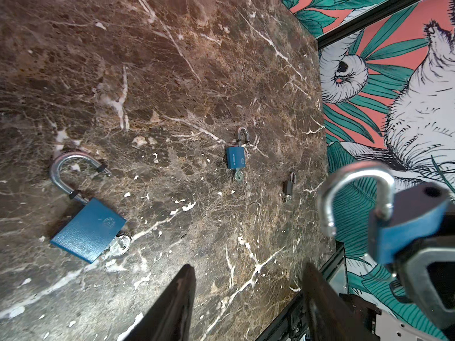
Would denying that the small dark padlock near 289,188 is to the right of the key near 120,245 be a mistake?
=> Yes.
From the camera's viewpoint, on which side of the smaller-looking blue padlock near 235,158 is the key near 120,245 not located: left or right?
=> Right.
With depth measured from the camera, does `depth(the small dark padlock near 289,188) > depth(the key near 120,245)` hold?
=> Yes.
